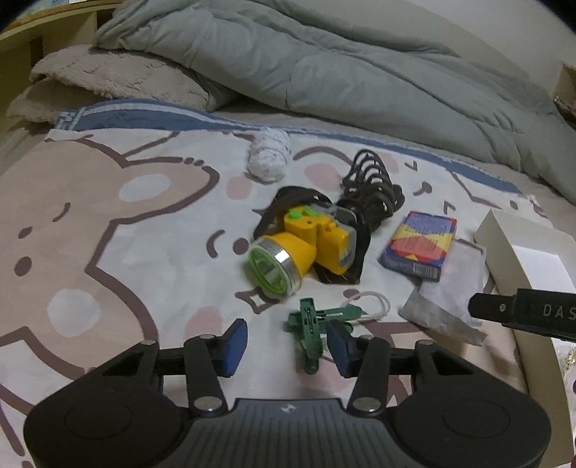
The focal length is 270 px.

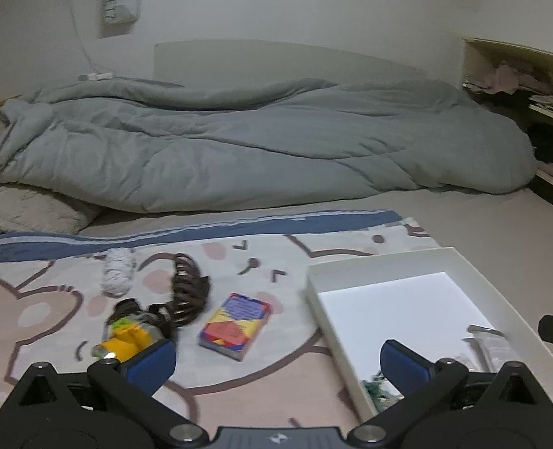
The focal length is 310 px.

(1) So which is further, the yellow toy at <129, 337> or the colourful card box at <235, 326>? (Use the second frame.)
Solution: the colourful card box
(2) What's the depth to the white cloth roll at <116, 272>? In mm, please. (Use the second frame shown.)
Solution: about 418 mm
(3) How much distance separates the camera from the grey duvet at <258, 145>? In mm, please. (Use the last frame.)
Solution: about 720 mm
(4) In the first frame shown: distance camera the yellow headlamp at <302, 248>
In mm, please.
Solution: about 207 mm
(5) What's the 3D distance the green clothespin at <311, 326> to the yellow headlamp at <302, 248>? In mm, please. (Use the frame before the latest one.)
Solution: about 61 mm
